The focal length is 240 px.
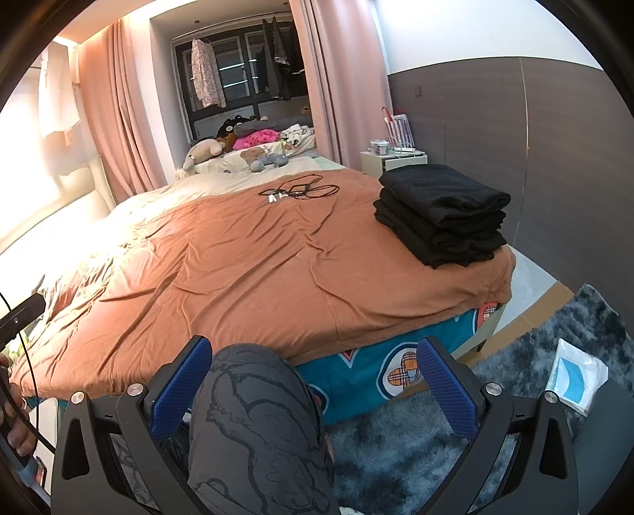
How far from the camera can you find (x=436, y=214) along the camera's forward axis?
325 mm

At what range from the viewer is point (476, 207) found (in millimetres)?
316

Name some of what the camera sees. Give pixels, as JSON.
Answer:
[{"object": "white bag", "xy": [574, 374]}, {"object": "shaggy blue-grey rug", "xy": [508, 366]}]

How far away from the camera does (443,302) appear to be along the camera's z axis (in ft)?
1.137

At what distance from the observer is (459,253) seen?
356 millimetres

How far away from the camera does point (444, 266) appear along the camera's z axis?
0.373 m

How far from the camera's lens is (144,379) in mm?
262
